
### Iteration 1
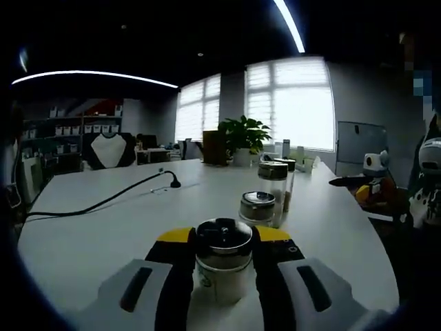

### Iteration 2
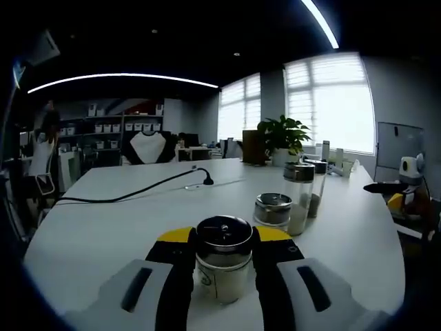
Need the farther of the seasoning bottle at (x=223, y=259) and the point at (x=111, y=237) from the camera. the point at (x=111, y=237)
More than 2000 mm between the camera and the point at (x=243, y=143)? no
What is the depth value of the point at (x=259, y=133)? about 990 mm
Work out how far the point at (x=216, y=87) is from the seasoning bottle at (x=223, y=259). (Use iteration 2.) about 4172 mm
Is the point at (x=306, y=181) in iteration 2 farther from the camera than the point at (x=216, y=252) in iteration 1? yes
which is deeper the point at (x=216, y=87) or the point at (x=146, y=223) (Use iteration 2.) the point at (x=216, y=87)
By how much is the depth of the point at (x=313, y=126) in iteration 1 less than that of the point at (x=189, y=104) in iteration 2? 2795 mm
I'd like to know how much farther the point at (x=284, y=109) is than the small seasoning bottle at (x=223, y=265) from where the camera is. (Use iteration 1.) about 2155 mm
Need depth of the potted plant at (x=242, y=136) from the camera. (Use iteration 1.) about 978 mm
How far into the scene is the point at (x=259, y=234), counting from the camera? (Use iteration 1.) about 97 mm
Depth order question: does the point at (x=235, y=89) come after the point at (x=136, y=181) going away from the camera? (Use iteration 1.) yes
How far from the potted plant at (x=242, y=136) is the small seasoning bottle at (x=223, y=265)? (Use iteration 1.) about 938 mm
